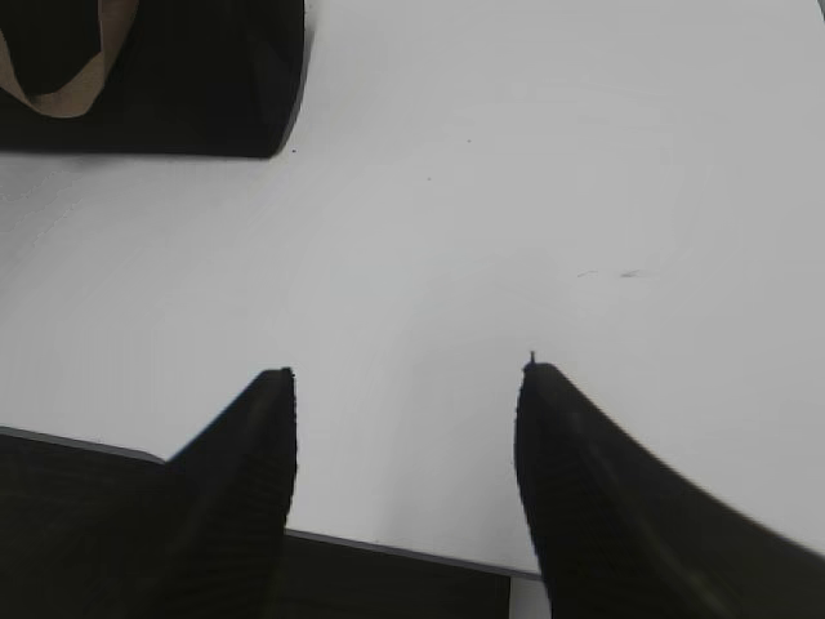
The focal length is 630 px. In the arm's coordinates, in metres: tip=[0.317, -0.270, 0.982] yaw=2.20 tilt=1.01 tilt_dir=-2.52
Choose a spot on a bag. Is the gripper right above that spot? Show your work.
Bag: pixel (201, 80)
Going straight down, the gripper lands at: (395, 594)
Offset right in the picture ~ -0.119 m
Offset up in the picture ~ 0.273 m
Picture right, in the arm's axes = (cos(yaw), sin(yaw)) = (cos(2.20), sin(2.20)) = (-0.589, 0.808)
Picture up, in the arm's axes = (-sin(yaw), cos(yaw)) = (-0.808, -0.589)
Move = offset right * picture right + offset up * picture up = -0.119 * (-0.589, 0.808) + 0.273 * (-0.808, -0.589) = (-0.150, -0.257) m
New position = tip + move = (0.317, -0.270) + (-0.150, -0.257) = (0.167, -0.527) m
Distance to move = sqrt((-0.150)**2 + (-0.257)**2) = 0.298 m
Lined up (within 0.02 m)? 0.298 >= 0.02, so no
